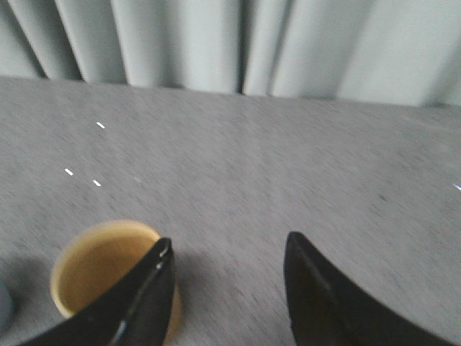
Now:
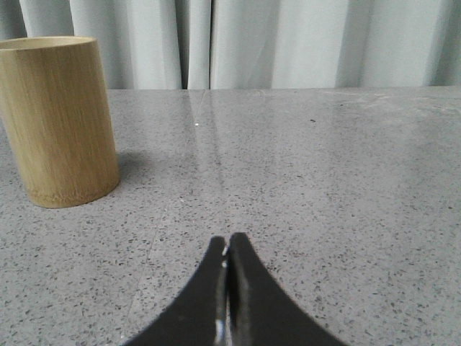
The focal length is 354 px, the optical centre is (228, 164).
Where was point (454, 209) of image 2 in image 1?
out of view
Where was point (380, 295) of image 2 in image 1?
out of view
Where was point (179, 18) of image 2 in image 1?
[242, 15]
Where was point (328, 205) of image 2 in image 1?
out of view
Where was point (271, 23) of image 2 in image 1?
[357, 24]
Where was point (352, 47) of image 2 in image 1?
[453, 65]
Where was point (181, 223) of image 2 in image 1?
out of view
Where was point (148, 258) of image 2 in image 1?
out of view
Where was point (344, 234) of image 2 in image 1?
out of view
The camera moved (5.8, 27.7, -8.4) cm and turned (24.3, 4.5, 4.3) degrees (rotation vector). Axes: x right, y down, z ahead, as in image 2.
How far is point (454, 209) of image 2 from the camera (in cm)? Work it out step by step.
Match in image 1: out of view, so can't triangulate
Depth ≈ 28.8 cm
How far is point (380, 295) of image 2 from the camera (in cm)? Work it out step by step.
Match in image 1: out of view, so can't triangulate
Depth ≈ 20.8 cm
